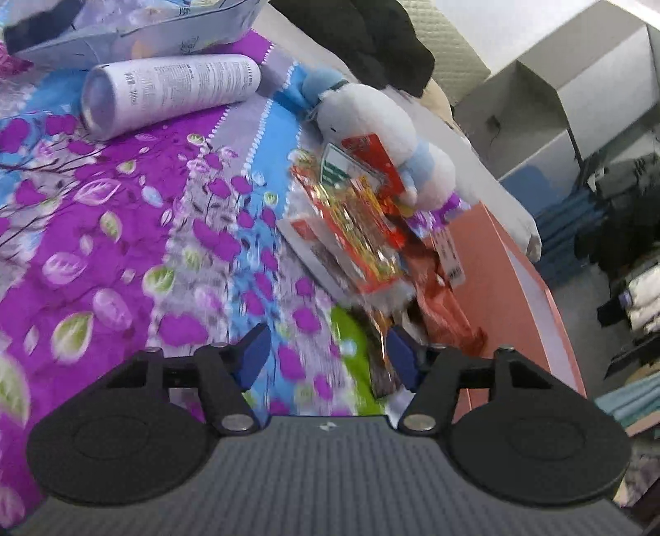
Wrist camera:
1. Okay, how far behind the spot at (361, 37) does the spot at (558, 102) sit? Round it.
79 centimeters
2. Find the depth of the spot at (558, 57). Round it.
124 centimeters
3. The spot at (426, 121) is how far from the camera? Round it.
77 centimeters
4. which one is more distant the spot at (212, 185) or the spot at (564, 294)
the spot at (564, 294)
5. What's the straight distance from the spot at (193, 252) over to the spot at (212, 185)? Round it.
7 centimeters
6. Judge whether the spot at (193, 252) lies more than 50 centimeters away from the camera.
no
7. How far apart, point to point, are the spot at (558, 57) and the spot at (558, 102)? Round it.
33 centimeters
